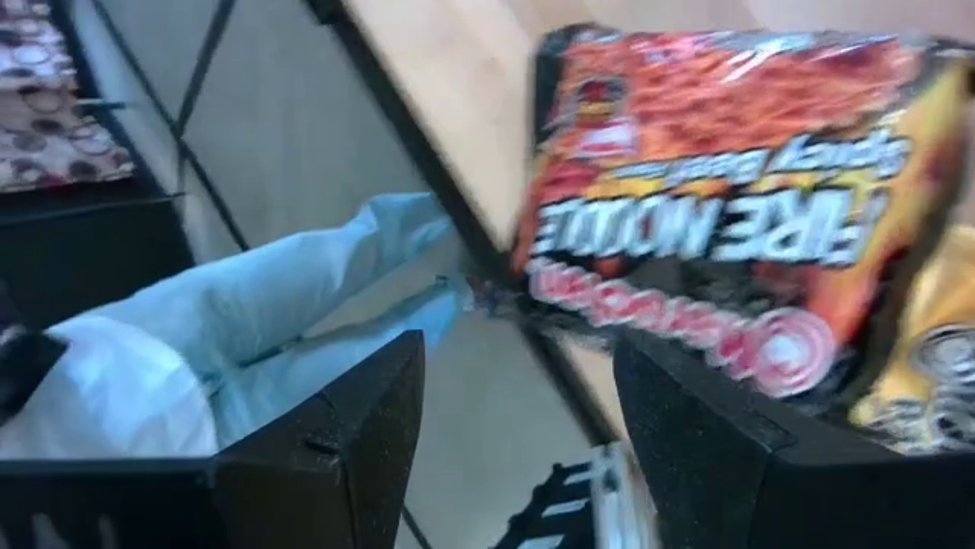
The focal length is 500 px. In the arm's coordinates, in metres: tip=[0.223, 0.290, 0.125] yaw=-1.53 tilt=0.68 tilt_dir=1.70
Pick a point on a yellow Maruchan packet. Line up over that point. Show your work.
Yellow Maruchan packet: pixel (916, 412)
Going straight down, the gripper lands at: (643, 267)
Gap right in the image ≈ 0.078 m
Gap up in the image ≈ -0.033 m
Image right, in the arm's axes = (cos(yaw), sin(yaw)) = (cos(-1.53), sin(-1.53)) = (0.041, -0.999)
Image up, in the arm's axes = (-sin(yaw), cos(yaw)) = (0.999, 0.041)
Move = gap right × image right + gap up × image up = 0.078 × (0.041, -0.999) + (-0.033) × (0.999, 0.041) = (-0.030, -0.079) m
New position = tip + move = (0.223, 0.290) + (-0.030, -0.079) = (0.193, 0.211) m
Length of the move = √((-0.030)² + (-0.079)²) = 0.085 m
Already lined up (within 0.02 m)? 0.085 ≥ 0.02, so no
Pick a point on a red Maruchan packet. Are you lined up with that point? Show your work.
Red Maruchan packet: pixel (750, 157)
Going straight down, the gripper lands at: (643, 267)
Gap right in the image ≈ 0.022 m
Gap up in the image ≈ 0.036 m
Image right, in the arm's axes = (cos(yaw), sin(yaw)) = (cos(-1.53), sin(-1.53)) = (0.041, -0.999)
Image up, in the arm's axes = (-sin(yaw), cos(yaw)) = (0.999, 0.041)
Move = gap right × image right + gap up × image up = 0.022 × (0.041, -0.999) + 0.036 × (0.999, 0.041) = (0.037, -0.021) m
New position = tip + move = (0.223, 0.290) + (0.037, -0.021) = (0.260, 0.269) m
Length of the move = √(0.037² + (-0.021)²) = 0.043 m
Lined up (within 0.02 m)? 0.043 ≥ 0.02, so no
